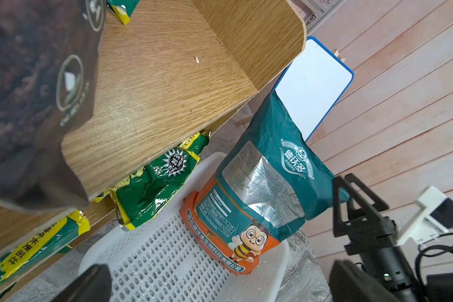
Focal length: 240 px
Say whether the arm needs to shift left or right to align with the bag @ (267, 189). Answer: right
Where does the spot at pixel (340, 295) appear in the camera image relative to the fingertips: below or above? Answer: below
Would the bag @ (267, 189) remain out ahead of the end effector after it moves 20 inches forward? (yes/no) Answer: no
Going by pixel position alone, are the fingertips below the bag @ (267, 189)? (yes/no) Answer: yes
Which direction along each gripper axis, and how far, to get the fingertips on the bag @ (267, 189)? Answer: 3.0 inches to the right, then 6.3 inches down, then 9.8 inches forward
